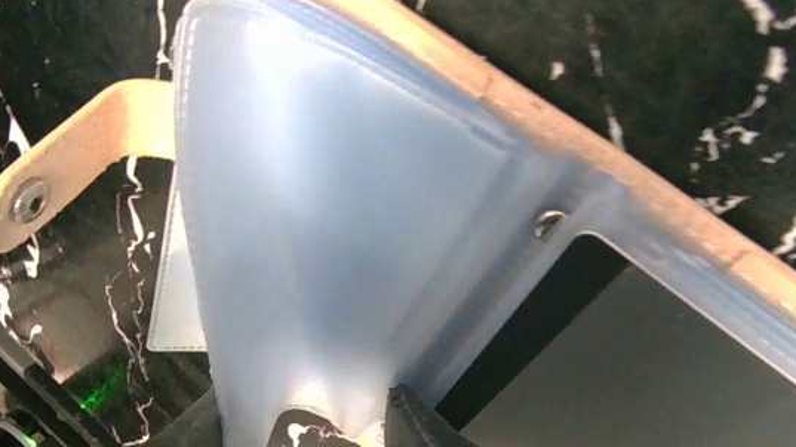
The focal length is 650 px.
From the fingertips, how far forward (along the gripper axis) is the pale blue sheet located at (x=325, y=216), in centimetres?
1.1 centimetres

